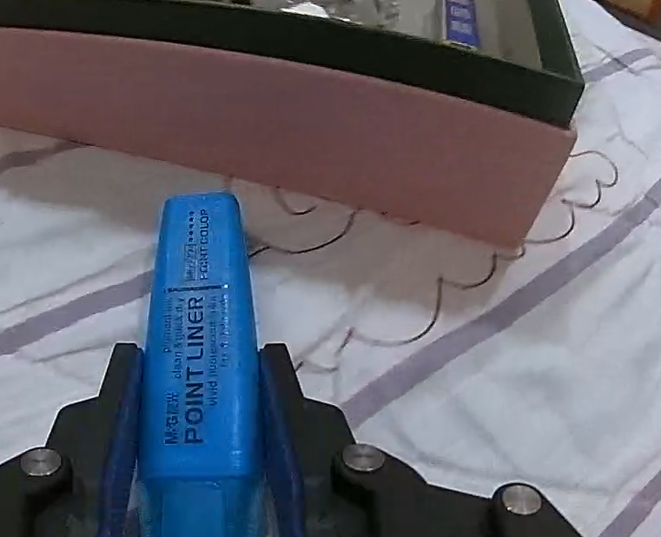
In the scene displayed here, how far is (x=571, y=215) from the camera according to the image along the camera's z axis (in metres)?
0.165

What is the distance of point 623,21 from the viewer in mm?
906

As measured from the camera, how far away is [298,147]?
0.476 ft

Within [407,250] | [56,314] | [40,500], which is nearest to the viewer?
[40,500]

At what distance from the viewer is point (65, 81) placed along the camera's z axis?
0.140 m

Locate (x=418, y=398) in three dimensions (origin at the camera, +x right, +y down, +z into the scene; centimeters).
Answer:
(2.2, 3.1, 12.7)

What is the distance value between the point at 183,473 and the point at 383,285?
0.076m

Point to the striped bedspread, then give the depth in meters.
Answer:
[512, 369], 0.133 meters

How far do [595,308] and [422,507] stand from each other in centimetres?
10.3

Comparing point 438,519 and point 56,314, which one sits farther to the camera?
point 56,314

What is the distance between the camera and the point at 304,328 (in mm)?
134

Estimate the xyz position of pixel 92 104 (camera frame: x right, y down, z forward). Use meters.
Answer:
(-0.071, -0.050, 0.146)

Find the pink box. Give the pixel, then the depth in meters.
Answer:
(207, 106), 0.140 meters

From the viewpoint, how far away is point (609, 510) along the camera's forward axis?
113 millimetres

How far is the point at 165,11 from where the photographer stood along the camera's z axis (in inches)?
4.64

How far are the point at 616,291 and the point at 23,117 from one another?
0.665ft

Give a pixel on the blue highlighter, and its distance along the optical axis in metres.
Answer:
(203, 395), 0.097 metres

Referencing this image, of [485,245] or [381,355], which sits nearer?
[381,355]

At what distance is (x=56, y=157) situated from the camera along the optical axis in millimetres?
157

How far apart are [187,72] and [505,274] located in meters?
0.104
